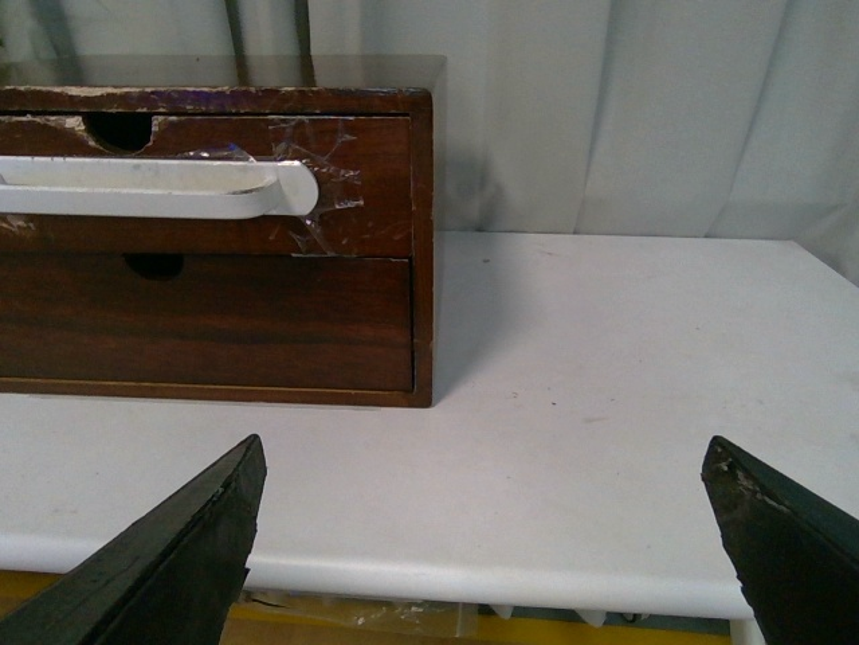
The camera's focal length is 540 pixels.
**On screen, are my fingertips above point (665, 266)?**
No.

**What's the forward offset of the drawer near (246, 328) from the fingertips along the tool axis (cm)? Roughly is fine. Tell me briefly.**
Approximately 23 centimetres.

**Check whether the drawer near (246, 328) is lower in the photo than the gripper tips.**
No.

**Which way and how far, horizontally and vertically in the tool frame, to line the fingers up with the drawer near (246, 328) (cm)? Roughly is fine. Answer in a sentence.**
Move 13 centimetres left and 11 centimetres down.

